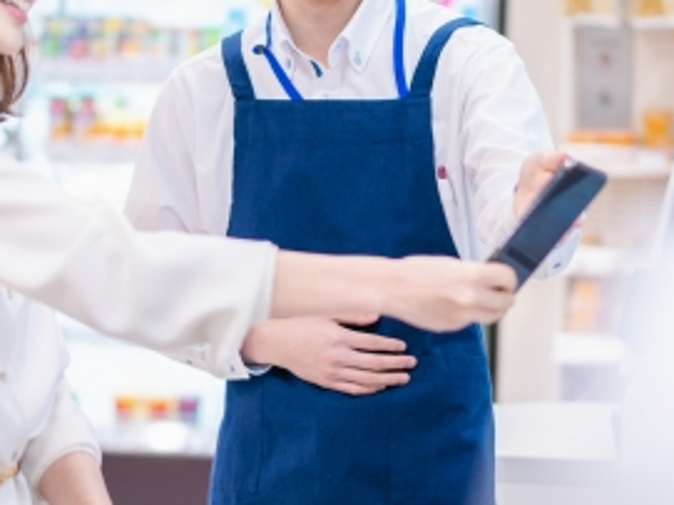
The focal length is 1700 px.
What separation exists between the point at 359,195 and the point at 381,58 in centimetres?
19

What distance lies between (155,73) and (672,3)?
1538 mm

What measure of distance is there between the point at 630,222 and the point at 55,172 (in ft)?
5.89

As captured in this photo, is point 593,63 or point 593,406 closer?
point 593,406

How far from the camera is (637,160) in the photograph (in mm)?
5065

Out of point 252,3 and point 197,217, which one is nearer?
point 197,217

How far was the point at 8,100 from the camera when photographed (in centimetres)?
170

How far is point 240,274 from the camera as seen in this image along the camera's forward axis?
54.2 inches

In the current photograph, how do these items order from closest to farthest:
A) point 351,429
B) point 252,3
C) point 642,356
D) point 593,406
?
point 642,356
point 351,429
point 593,406
point 252,3

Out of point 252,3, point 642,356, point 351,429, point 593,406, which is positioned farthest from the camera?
point 252,3

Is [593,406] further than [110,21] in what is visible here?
No

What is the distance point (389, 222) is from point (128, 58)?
9.70 ft

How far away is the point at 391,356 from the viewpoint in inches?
85.3

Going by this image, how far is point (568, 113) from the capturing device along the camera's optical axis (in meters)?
5.14

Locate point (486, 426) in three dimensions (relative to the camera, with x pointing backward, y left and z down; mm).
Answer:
(-2254, -198, 231)

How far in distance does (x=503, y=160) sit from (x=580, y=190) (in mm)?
780

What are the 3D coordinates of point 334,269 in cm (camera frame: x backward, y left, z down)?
(-140, 0, 1)

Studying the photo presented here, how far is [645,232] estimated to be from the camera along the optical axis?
5.18 metres

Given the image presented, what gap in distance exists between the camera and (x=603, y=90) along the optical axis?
5.27m

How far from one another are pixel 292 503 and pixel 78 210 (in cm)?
89

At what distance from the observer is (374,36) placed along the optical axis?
224 centimetres

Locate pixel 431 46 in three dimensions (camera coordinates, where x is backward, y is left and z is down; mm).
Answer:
(-2202, -122, -267)

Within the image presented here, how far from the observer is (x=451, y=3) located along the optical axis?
196 inches
